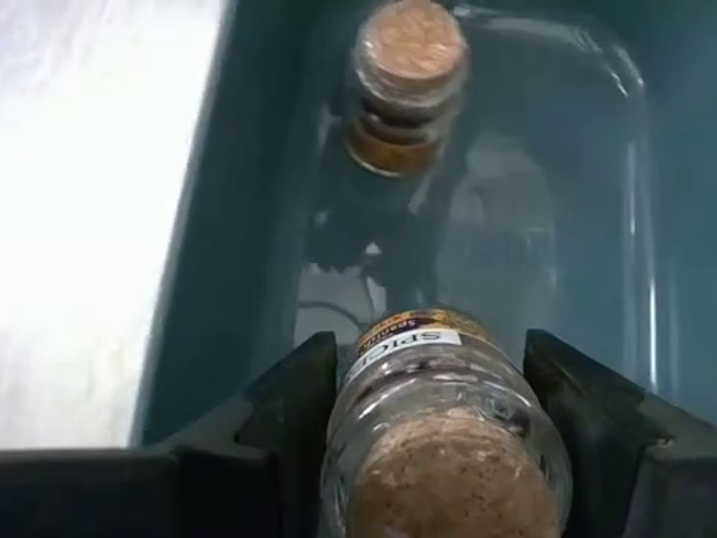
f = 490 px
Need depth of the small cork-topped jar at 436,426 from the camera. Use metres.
approximately 0.068m
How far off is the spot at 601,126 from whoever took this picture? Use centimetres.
approximately 20.7cm
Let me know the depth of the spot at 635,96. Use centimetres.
approximately 20.8cm
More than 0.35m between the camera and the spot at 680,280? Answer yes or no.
no
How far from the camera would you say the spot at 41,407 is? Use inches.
approximately 6.7in
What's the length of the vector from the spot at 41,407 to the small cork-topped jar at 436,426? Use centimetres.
approximately 15.9cm
